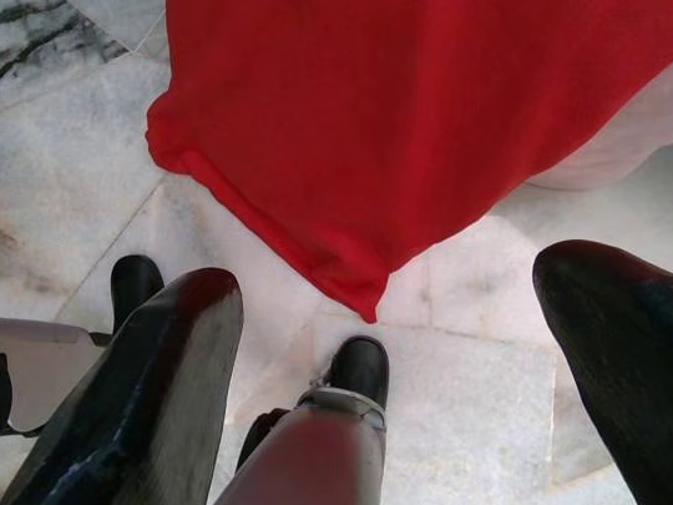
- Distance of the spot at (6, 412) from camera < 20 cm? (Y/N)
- N
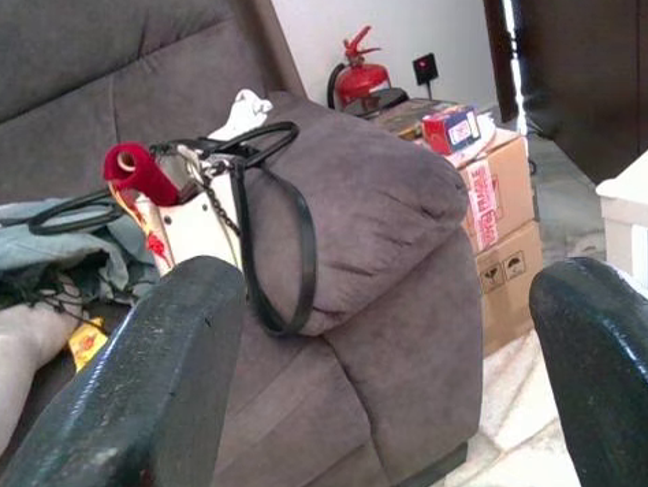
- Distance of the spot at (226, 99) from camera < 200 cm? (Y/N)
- Y
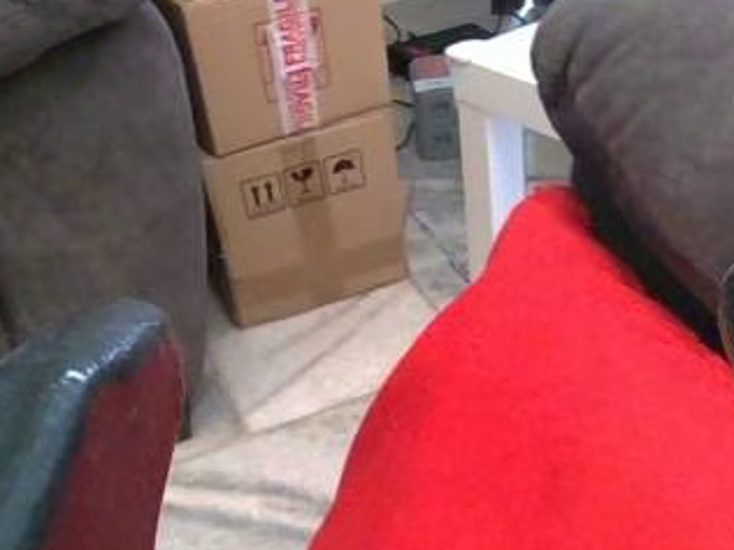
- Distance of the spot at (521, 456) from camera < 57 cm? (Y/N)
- Y
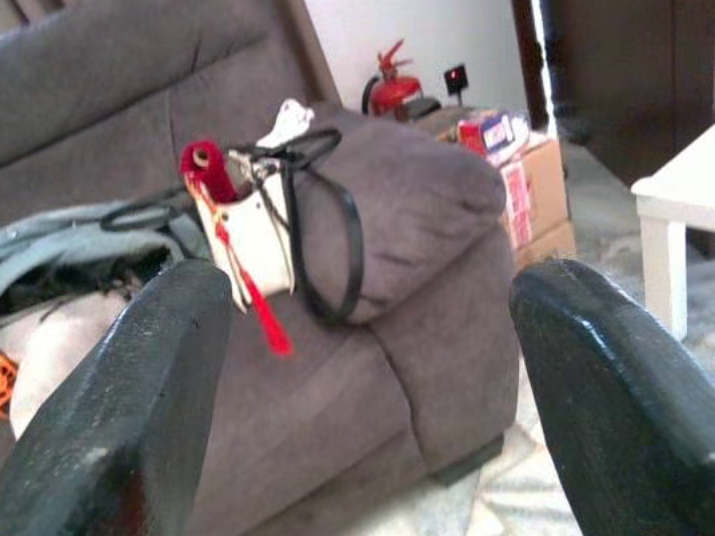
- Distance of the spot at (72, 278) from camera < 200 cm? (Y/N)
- Y
